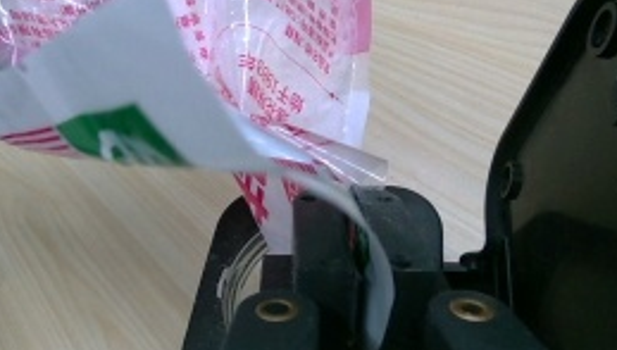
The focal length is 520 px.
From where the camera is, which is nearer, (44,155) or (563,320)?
(563,320)

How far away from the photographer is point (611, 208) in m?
0.09

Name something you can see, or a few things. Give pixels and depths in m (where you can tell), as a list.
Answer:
- black flip lid [615, 196]: 0.085 m
- small clear jar [239, 267]

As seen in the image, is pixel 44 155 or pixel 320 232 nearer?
pixel 320 232

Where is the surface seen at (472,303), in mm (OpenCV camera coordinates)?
(23, 18, 72)

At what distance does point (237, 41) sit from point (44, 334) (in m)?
0.20

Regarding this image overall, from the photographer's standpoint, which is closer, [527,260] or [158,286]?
[527,260]

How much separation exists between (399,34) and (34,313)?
0.885 ft

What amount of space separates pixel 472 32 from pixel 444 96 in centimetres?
5.8

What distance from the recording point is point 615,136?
0.09 m

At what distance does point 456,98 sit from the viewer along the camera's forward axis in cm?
29.7

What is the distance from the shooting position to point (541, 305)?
88 millimetres

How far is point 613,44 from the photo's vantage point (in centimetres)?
9.5

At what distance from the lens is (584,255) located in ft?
0.26

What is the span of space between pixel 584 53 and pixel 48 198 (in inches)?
11.78

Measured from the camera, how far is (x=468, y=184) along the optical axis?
26.0 cm

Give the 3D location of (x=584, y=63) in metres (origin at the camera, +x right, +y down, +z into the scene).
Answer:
(0.055, -0.022, 0.104)

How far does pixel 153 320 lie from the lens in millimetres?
247
